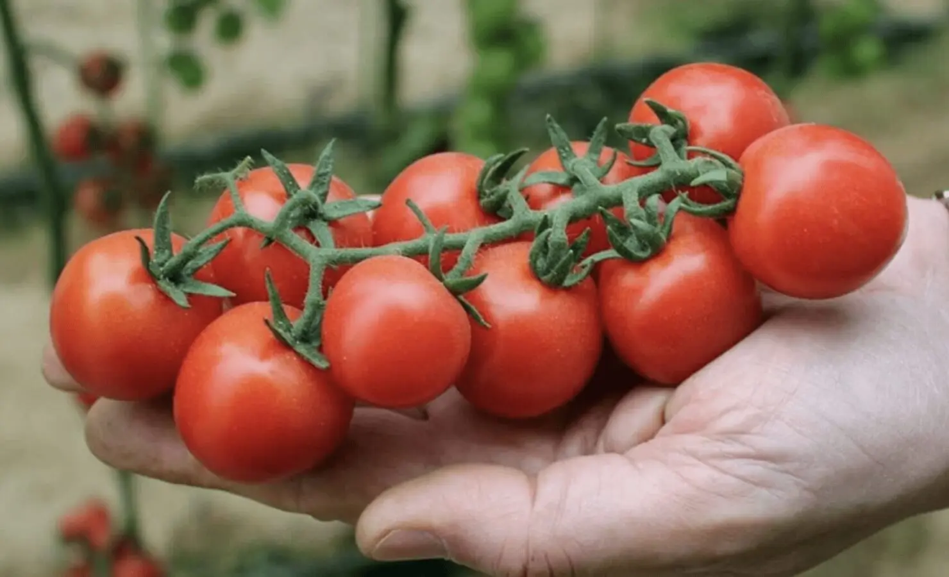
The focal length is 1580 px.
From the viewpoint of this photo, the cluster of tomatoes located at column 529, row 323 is 31 centimeters away.
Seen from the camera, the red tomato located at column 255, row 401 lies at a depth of 30 centimeters.
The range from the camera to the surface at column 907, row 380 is 32 centimeters.
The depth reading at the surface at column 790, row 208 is 30 centimeters.
